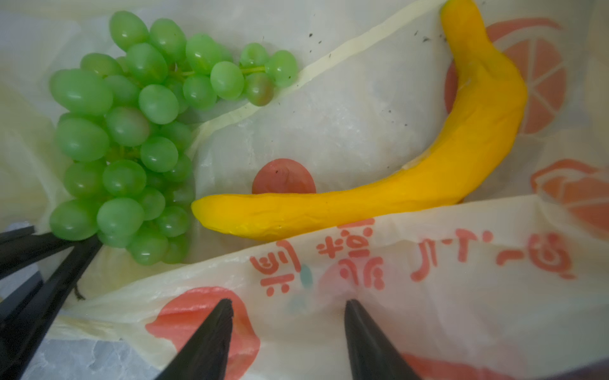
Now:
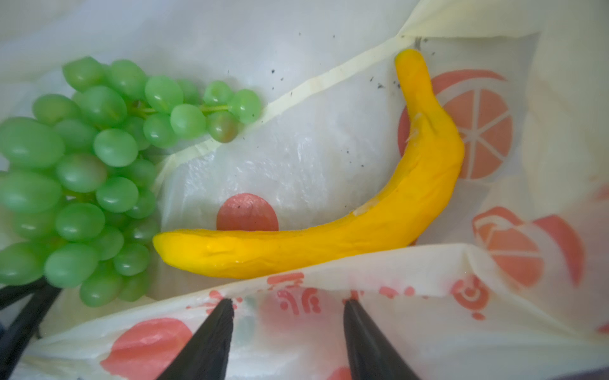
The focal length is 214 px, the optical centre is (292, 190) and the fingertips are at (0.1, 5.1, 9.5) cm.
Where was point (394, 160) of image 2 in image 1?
[442, 117]
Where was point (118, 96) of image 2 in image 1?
[159, 54]
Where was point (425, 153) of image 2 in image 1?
[482, 98]
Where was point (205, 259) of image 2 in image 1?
[248, 219]
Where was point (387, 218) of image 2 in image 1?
[445, 167]
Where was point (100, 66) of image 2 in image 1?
[142, 24]
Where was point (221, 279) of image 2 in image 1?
[264, 240]
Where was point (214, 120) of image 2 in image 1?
[251, 81]
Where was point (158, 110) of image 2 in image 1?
[197, 71]
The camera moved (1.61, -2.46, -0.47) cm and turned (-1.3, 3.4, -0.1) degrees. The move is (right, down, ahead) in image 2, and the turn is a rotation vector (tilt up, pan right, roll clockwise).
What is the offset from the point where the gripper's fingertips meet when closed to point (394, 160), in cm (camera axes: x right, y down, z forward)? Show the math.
Same point in image 1: (442, 117)
Lens distortion: small
With the camera's turn undone = (442, 117) rotated by (1.3, -3.4, 0.1) degrees = (425, 115)
Disparity in y = 115 - 160 = -45 px
Pixels from centre = 115 - 190 = -75 px
Depth = (focal length * move down - pixels from centre * move ahead) / disparity = (214 * (-2.46) - (-75) * (-0.47)) / (-45) = (-526.44 - 35.25) / (-45) = -561.69 / (-45) = 12.5 cm
Right of the camera ≈ 6.0 cm
Down from the camera ≈ -1.6 cm
Offset = (right, down, depth) - fingertips = (6.0, -1.6, 12.5) - (0.1, 5.1, 9.5) = (5.9, -6.7, 3.0) cm
Between the fingers? no
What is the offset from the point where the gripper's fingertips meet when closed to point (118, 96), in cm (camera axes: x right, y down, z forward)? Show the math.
Same point in image 1: (159, 54)
Lens distortion: small
With the camera's turn undone = (159, 54) rotated by (1.3, -3.4, 0.1) degrees = (139, 41)
Disparity in y = 41 - 96 = -55 px
Pixels from centre = 41 - 190 = -149 px
Depth = (focal length * move down - pixels from centre * move ahead) / disparity = (214 * (-2.46) - (-149) * (-0.47)) / (-55) = (-526.44 - 70.03) / (-55) = -596.47 / (-55) = 10.8 cm
Right of the camera ≈ -8.8 cm
Down from the camera ≈ -4.4 cm
Offset = (right, down, depth) - fingertips = (-8.8, -4.4, 10.8) - (0.1, 5.1, 9.5) = (-8.9, -9.5, 1.3) cm
Between the fingers? no
